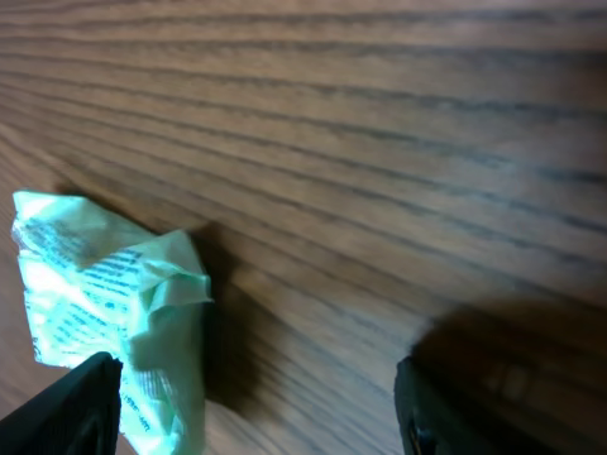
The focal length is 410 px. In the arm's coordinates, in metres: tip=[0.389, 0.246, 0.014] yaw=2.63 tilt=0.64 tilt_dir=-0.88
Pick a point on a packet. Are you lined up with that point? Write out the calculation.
Packet: at (101, 297)
Going straight down, the gripper lands at: (312, 340)
Offset right in the image ≈ -0.056 m
Offset up in the image ≈ 0.008 m
Image right, in the arm's axes = (cos(yaw), sin(yaw)) = (cos(2.63), sin(2.63)) = (-0.872, 0.490)
Image up, in the arm's axes = (-sin(yaw), cos(yaw)) = (-0.490, -0.872)
Move = offset right · image right + offset up · image up = -0.056 · (-0.872, 0.490) + 0.008 · (-0.490, -0.872) = (0.045, -0.034) m
Target = tip + move = (0.389, 0.246) + (0.045, -0.034) = (0.434, 0.212) m
Length of the move = √(0.045² + (-0.034)²) = 0.056 m
Lined up (within 0.02 m)? 0.056 ≥ 0.02, so no
